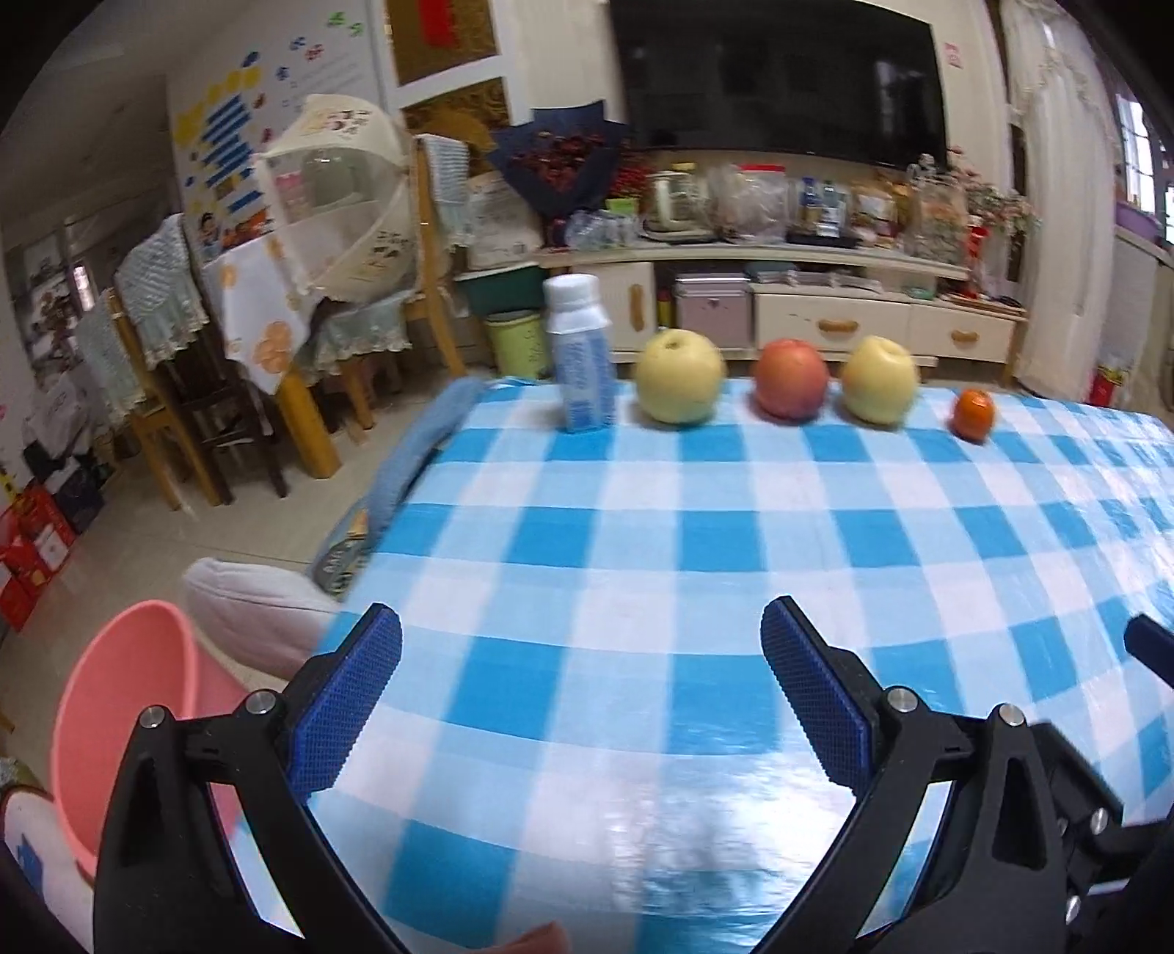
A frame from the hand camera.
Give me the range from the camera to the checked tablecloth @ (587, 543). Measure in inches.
11.6 inches
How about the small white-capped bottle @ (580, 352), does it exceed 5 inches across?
no
